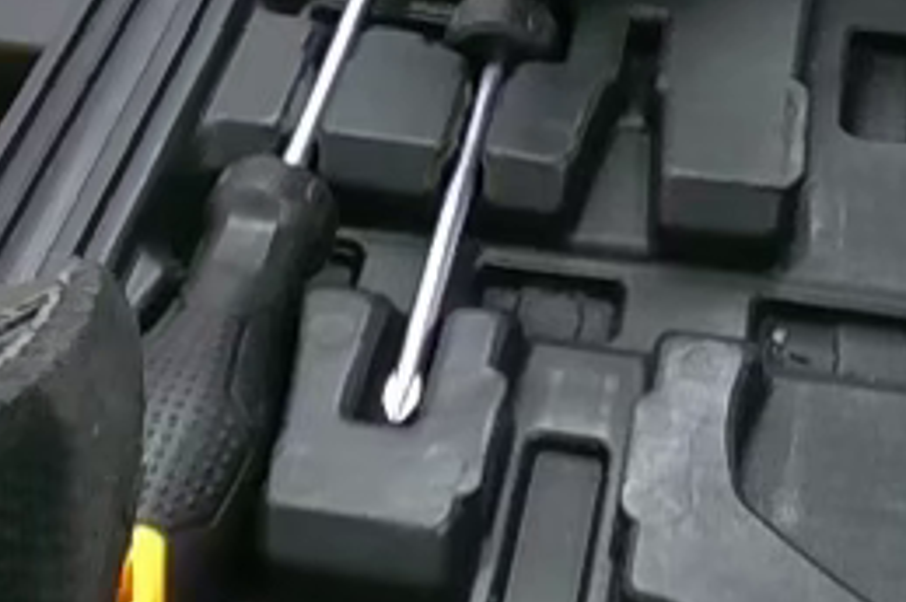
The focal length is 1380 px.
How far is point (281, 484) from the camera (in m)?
0.182
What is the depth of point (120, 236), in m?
0.204
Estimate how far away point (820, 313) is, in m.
0.215
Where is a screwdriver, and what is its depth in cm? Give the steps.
Position in the image: (215, 358)
Endpoints: (185, 277), (299, 310)
Apparent size = sqrt((299 - 185)**2 + (310 - 277)**2) = 119 px
Actual size ~ 1.7 cm
Depth = focal length * actual size / apparent size = 1380 * 1.7 / 119 = 19.7 cm
